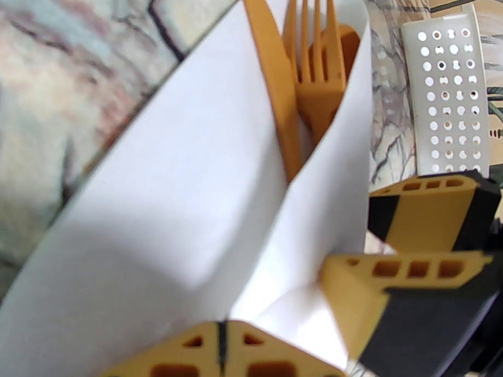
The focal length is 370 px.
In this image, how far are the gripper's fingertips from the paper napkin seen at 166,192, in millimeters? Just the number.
38
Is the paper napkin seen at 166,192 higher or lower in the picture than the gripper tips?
higher
